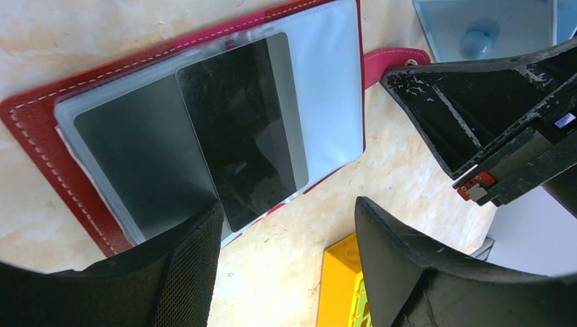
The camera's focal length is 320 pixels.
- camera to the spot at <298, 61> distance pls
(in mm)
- about 146 millimetres
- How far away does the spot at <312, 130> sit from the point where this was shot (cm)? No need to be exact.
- about 17 centimetres
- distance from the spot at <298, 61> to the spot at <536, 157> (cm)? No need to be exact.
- about 11 centimetres
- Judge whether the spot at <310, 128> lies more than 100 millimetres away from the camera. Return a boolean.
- true
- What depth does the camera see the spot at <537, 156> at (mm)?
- about 139 millimetres
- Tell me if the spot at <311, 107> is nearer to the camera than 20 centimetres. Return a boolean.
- true
